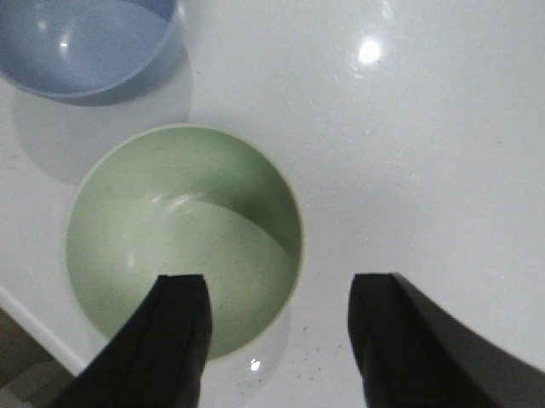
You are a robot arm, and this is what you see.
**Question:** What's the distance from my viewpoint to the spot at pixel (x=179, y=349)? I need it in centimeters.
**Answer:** Approximately 8.1 centimeters.

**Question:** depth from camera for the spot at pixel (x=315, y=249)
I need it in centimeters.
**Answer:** Approximately 27.6 centimeters.

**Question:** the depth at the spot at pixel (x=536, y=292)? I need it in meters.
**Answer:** Approximately 0.262 meters.

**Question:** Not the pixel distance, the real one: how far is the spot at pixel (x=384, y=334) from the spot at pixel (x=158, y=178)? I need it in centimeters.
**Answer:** Approximately 20.3 centimeters.

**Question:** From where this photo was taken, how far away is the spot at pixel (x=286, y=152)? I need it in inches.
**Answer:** Approximately 11.4 inches.

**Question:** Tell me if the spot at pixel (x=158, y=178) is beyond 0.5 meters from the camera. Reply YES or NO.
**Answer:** NO.

